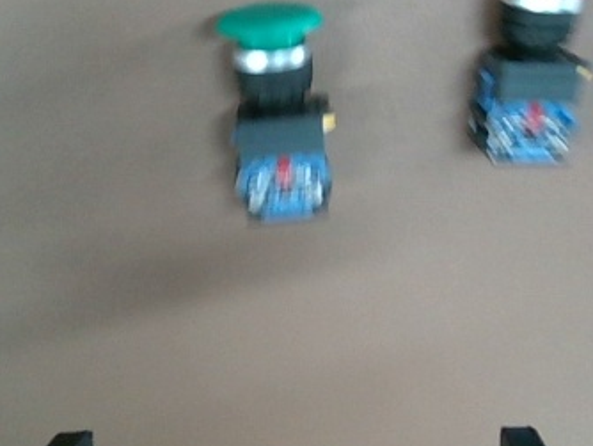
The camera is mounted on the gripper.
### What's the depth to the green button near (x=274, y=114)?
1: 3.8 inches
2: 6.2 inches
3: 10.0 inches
3: 10.0 inches

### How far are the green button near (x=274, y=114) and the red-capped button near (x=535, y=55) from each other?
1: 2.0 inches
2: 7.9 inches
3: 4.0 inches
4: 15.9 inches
3: 4.0 inches

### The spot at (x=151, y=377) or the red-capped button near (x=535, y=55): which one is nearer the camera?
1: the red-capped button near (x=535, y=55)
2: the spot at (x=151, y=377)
1: the red-capped button near (x=535, y=55)

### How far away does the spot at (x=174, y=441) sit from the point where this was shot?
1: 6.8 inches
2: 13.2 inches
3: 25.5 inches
2: 13.2 inches

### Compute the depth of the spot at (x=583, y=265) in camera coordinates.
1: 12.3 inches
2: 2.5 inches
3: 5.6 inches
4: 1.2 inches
1: 12.3 inches

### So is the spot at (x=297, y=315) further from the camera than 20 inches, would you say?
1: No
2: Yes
1: No

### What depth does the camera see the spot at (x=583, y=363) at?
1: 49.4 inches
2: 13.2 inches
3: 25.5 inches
2: 13.2 inches

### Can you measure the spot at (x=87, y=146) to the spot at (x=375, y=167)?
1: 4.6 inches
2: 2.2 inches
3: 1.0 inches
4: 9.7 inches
1: 4.6 inches

